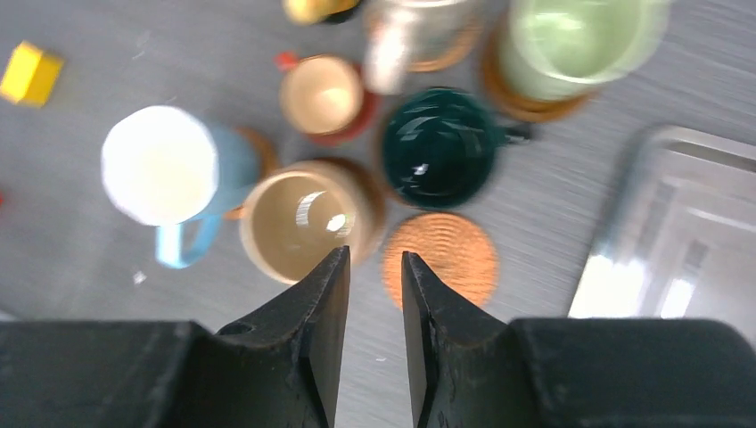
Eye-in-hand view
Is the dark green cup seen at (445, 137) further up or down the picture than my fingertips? up
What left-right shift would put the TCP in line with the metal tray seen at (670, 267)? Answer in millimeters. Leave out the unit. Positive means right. 270
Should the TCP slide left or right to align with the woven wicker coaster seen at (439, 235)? right
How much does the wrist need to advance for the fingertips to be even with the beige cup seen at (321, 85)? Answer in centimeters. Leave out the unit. 19.9
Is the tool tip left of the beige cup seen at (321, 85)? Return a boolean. false
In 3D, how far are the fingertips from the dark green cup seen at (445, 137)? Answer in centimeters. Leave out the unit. 19.7
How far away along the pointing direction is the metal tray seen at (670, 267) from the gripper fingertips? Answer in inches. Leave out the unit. 4.1
